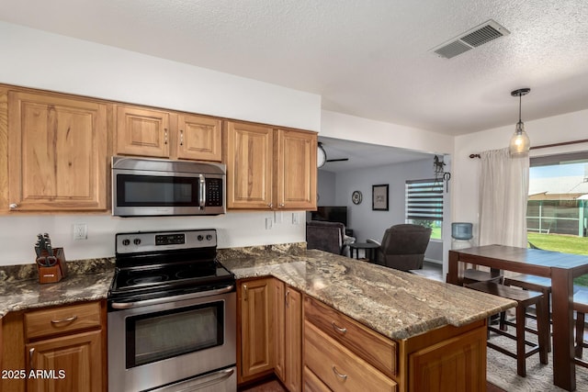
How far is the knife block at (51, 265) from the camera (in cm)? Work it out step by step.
Opposite edges: (54, 248), (54, 283)
True size ≈ 22.6 cm
Size in the image = 283 - 248 = 35 px
Focal length ≈ 290 px
Depth = focal length · true size / size in the image = 290 · 22.6 / 35 = 187.3 cm
